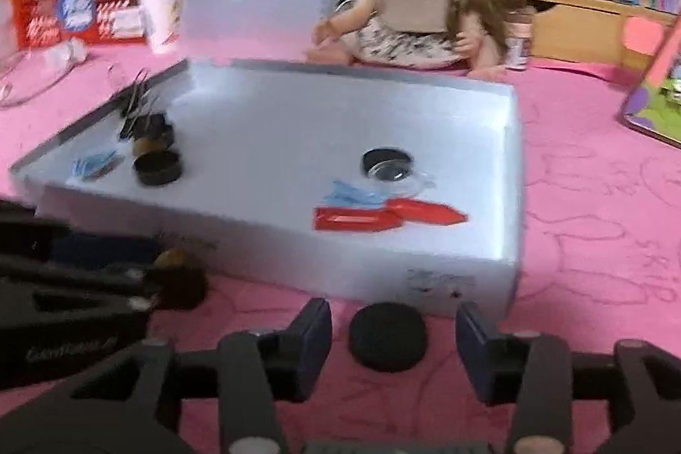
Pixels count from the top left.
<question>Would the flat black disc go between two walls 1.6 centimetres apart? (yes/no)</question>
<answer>no</answer>
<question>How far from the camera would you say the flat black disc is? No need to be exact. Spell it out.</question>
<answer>nineteen centimetres</answer>
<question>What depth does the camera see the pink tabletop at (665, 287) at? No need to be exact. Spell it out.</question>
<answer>twenty-three centimetres</answer>
